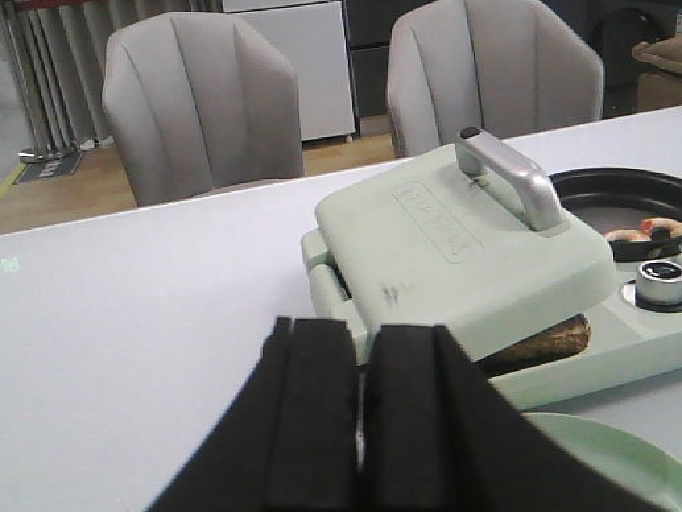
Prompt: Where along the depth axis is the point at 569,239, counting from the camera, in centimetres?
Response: 41.8 centimetres

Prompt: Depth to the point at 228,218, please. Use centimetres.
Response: 84.5 centimetres

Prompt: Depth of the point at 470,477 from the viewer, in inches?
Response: 3.0 inches

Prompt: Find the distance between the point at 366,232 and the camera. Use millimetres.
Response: 517 millimetres

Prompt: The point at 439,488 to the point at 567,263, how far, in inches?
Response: 13.7 inches

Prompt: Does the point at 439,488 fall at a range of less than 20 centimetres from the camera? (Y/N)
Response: Y

